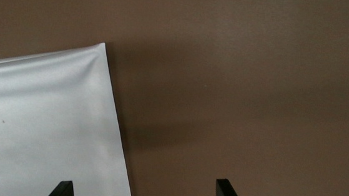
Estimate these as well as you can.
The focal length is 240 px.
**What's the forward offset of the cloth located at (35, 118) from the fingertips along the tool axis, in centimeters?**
Still 14.4cm.

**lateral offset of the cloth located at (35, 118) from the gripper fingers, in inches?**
About 5.8in to the left.

